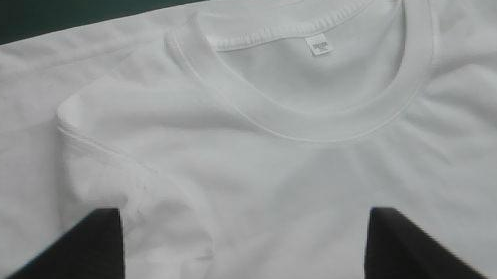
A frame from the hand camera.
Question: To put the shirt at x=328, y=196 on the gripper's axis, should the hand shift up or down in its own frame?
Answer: Down

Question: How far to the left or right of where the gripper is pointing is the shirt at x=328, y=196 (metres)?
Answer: Right 0.055 m

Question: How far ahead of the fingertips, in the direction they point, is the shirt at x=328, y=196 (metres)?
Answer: 0.181 m

